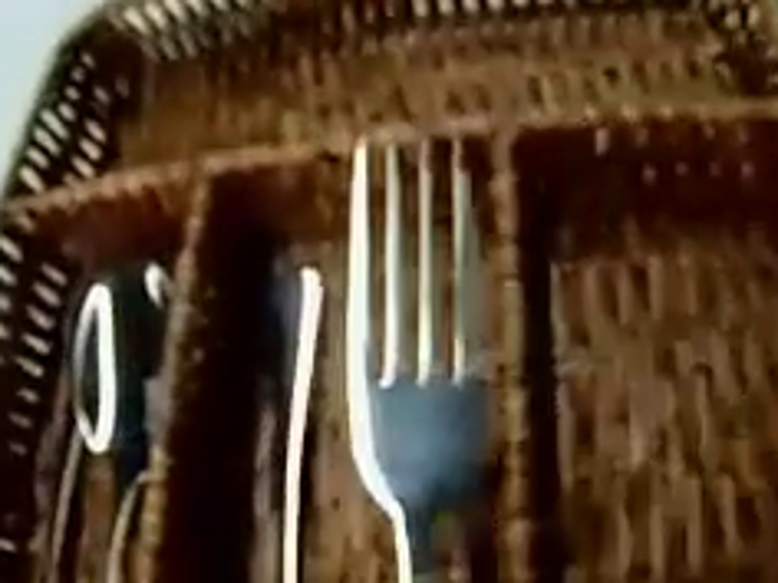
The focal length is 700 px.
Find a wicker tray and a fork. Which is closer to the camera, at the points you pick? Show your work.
Wicker tray: at (697, 535), depth ≈ 15.7 cm
Fork: at (420, 390), depth ≈ 13.0 cm
Compare the depths: 13.0 < 15.7
Answer: fork
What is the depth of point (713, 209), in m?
0.180
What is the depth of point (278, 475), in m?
0.189
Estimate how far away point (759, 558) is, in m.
0.151
